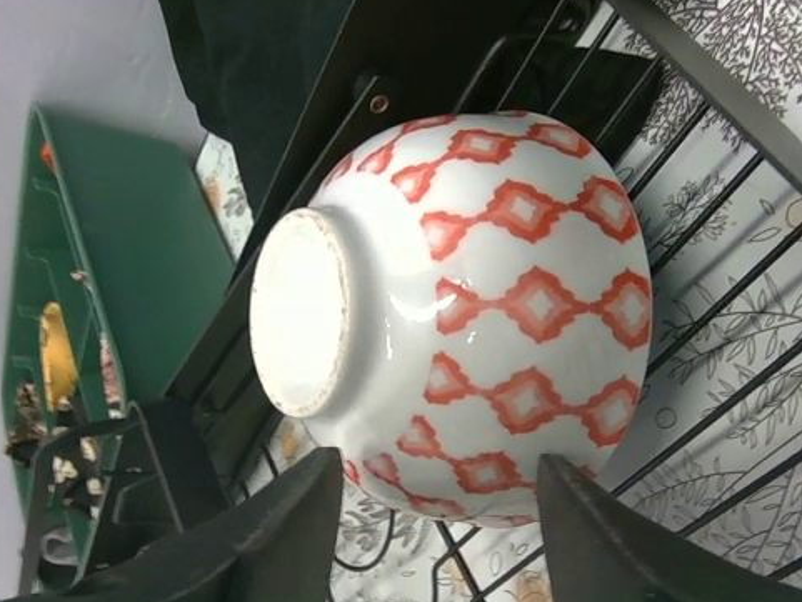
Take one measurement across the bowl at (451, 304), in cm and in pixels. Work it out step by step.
True span ≈ 9.2 cm
Edges: (332, 174), (611, 453)
Span in pixels = sqrt((611 - 332)^2 + (453 - 174)^2) = 395 px
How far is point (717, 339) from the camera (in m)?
0.17
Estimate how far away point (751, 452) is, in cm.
16.5
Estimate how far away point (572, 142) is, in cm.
14.8
